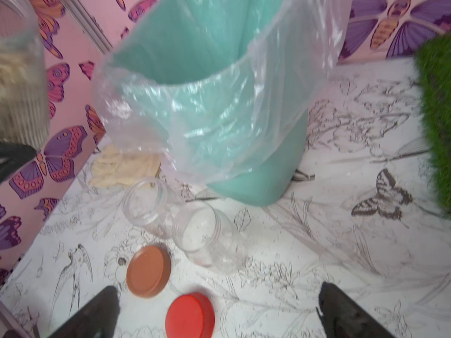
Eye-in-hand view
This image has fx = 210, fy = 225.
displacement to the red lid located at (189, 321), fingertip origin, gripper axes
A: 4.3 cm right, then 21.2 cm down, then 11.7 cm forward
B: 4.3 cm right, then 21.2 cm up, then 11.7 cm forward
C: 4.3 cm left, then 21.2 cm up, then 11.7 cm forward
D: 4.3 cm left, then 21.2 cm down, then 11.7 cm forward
D
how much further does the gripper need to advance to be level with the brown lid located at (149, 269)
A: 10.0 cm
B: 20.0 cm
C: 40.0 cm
B
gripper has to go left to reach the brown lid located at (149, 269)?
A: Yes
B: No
A
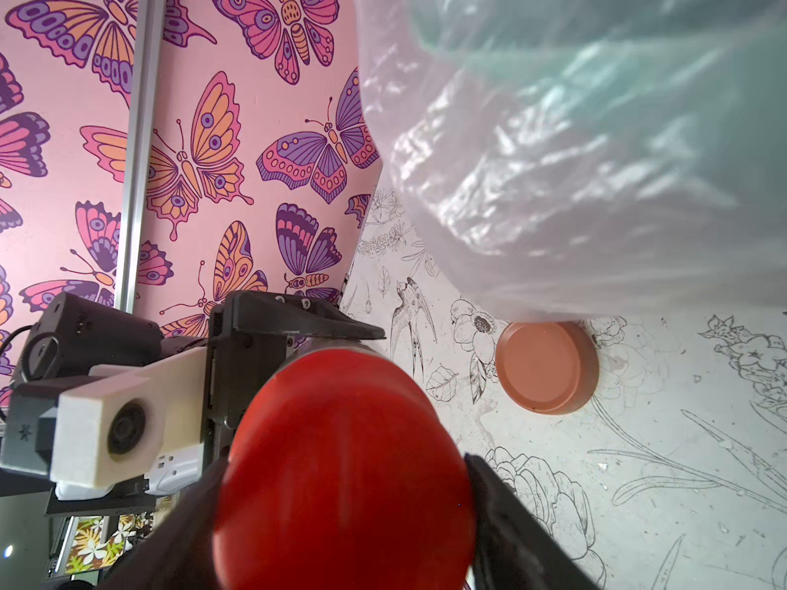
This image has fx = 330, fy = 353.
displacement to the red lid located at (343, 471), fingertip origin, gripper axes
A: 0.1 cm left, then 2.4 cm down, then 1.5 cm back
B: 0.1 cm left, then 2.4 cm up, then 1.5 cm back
B
